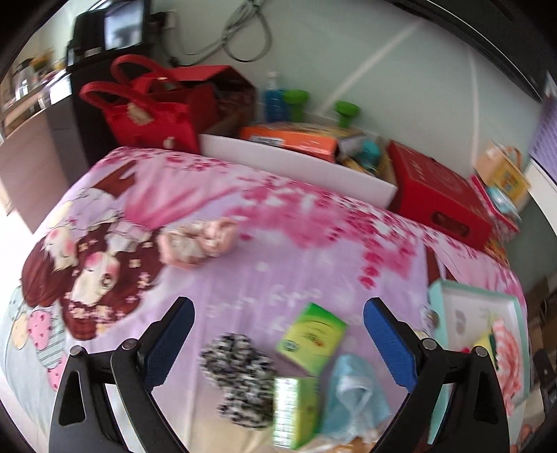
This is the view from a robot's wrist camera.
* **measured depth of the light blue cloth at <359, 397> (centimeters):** 13
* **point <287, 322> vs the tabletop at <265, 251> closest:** point <287, 322>
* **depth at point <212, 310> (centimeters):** 21
